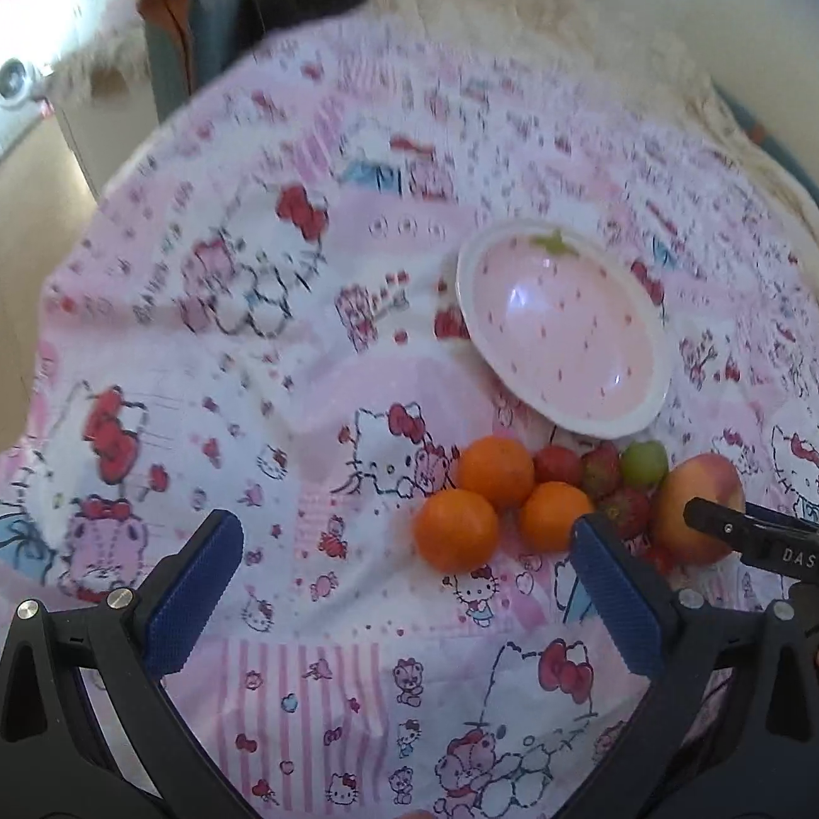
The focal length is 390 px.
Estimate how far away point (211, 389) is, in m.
0.20
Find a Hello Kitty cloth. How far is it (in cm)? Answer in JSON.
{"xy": [254, 339], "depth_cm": 21.9}
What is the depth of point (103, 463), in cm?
15.1
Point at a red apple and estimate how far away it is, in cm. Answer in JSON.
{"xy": [709, 476], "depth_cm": 19.5}
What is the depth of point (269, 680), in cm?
14.0
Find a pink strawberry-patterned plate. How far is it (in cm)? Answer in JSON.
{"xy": [562, 319], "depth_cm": 29.6}
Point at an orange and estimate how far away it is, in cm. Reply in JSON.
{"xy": [453, 524], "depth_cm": 17.7}
